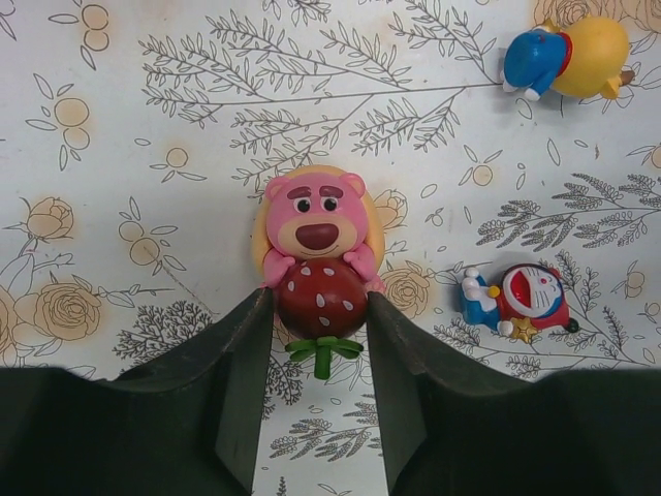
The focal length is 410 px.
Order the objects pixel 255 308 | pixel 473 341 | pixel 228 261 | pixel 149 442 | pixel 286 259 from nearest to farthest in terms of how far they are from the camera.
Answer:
1. pixel 149 442
2. pixel 255 308
3. pixel 286 259
4. pixel 228 261
5. pixel 473 341

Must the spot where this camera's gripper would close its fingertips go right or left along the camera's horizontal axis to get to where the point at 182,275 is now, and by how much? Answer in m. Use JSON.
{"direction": "left", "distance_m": 0.059}

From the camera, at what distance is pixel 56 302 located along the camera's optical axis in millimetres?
171

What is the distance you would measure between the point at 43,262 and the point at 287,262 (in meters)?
0.107

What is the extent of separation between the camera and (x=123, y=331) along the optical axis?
17.7cm

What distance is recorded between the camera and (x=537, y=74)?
6.06 inches

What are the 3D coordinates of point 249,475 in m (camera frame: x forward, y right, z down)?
(0.102, -0.018, 0.057)

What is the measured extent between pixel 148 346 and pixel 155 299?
23 mm

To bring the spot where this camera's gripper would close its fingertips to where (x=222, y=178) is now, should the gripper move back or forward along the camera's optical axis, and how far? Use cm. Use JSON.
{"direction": "forward", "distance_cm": 1.9}

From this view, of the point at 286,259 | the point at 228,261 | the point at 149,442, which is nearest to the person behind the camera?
the point at 149,442

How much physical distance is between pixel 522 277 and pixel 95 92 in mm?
189

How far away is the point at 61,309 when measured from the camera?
17.2 cm

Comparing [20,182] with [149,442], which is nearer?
[149,442]

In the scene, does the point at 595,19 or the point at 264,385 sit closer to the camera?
the point at 264,385

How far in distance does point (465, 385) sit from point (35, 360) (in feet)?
0.612

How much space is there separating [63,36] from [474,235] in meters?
0.187

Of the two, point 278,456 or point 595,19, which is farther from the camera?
point 278,456

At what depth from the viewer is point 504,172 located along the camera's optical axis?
0.595ft

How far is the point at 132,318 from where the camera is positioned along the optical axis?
17.6 centimetres

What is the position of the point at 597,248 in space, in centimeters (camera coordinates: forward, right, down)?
(19.4, 13.3, -0.2)

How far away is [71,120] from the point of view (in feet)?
0.518

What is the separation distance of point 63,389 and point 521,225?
0.192m

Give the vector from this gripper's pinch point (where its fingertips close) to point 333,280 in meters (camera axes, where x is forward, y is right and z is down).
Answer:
(-0.016, 0.005, -0.009)

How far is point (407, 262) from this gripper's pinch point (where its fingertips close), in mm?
55

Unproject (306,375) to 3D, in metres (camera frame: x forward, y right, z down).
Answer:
(0.191, -0.008, 0.058)

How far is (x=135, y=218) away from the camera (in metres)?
0.168

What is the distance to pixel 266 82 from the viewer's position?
16.3 centimetres
